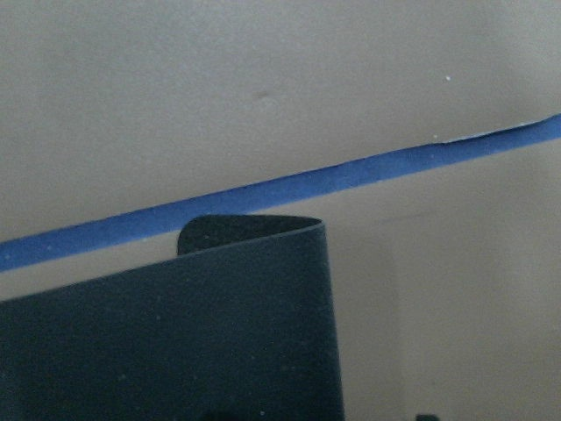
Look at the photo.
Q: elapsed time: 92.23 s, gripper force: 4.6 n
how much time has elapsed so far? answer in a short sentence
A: 92.23 s have elapsed.
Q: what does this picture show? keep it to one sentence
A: a close-up of a greyish surface with a strip running across it and a dark, flat piece with a folded-looking corner at the lower left.
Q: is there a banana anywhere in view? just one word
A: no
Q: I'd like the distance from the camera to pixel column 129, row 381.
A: 14 cm
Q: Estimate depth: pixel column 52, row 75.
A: 14 cm
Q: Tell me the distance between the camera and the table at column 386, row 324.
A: 16 cm
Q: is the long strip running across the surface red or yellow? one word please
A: blue
